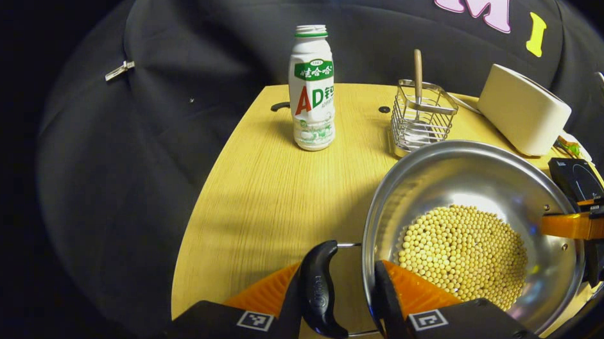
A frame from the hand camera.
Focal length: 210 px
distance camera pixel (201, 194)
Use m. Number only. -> 0.255
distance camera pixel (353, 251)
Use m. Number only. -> 0.183
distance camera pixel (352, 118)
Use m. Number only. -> 0.368
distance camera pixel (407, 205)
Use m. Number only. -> 0.183
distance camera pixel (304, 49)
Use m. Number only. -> 0.201
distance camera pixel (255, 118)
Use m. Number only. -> 0.395
